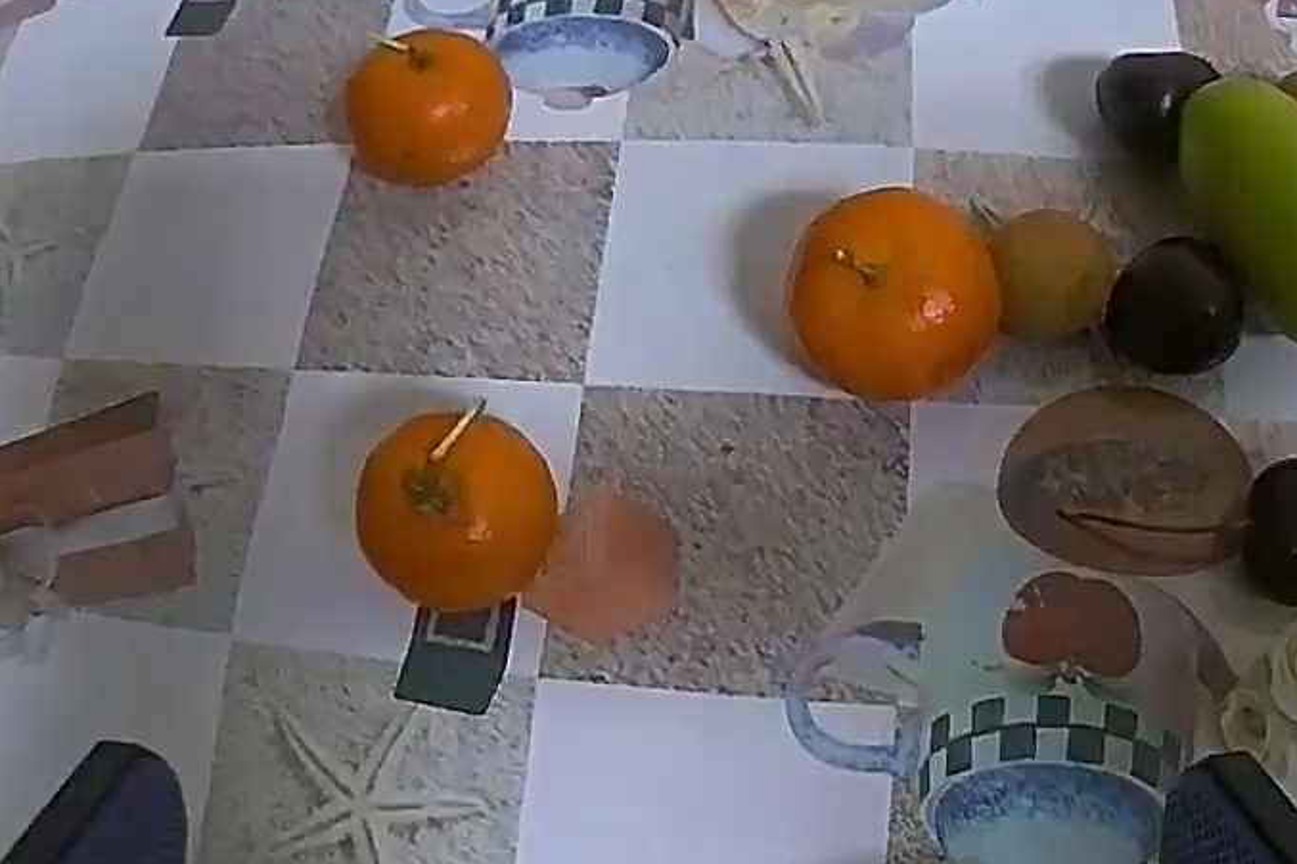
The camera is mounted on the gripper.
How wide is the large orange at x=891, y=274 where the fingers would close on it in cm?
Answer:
The physical width of the large orange at x=891, y=274 comes out to 3.9 cm.
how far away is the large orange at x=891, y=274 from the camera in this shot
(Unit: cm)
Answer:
Seen from the camera, the large orange at x=891, y=274 lies at a depth of 20.8 cm.
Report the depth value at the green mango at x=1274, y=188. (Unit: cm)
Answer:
The green mango at x=1274, y=188 lies at roughly 20.5 cm from the camera.
